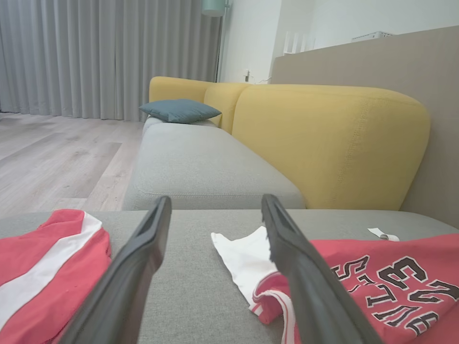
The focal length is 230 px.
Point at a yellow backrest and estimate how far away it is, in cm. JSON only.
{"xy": [329, 143], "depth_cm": 71.3}
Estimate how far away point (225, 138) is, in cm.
132.5
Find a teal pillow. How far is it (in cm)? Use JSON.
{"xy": [179, 109], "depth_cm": 170.3}
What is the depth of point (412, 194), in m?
0.766
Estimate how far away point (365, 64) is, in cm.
96.6
